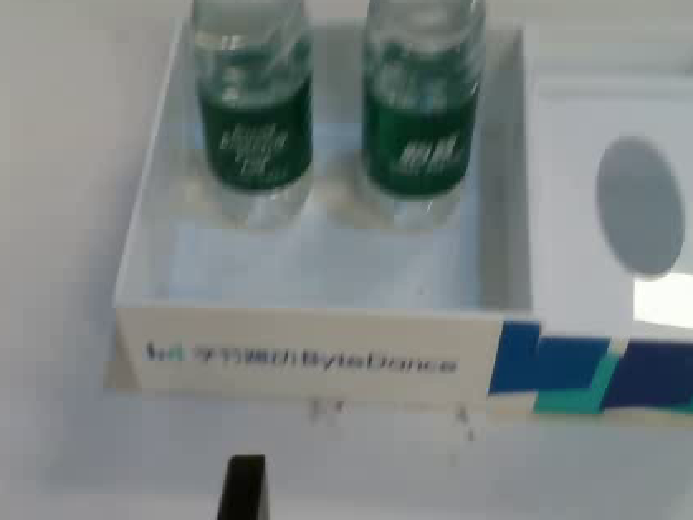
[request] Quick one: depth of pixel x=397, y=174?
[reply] 540 millimeters.
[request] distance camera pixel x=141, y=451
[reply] 494 millimeters.
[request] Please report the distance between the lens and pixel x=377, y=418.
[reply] 504 millimeters.
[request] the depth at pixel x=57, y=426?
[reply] 504 millimeters.
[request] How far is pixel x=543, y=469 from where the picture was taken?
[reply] 486 millimeters.
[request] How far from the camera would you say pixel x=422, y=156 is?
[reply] 525 millimeters.
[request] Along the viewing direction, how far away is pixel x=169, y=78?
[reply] 542 millimeters.
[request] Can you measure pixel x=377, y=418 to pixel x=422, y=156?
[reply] 138 millimeters.
